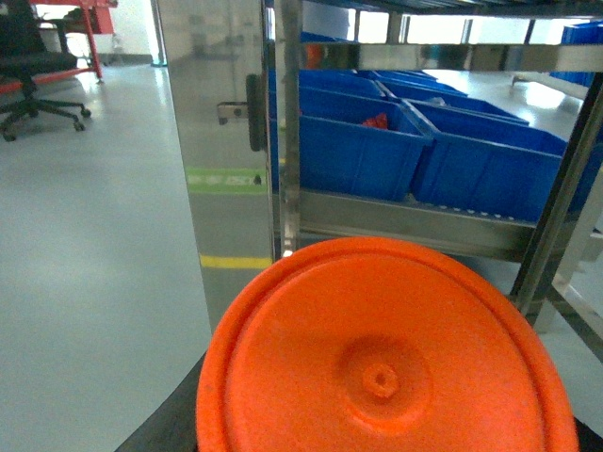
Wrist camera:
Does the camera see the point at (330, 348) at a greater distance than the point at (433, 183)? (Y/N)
N
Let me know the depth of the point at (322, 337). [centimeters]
7.4 centimeters
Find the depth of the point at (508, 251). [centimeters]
92.6 centimeters
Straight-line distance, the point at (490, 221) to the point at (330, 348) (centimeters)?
90.6 centimeters
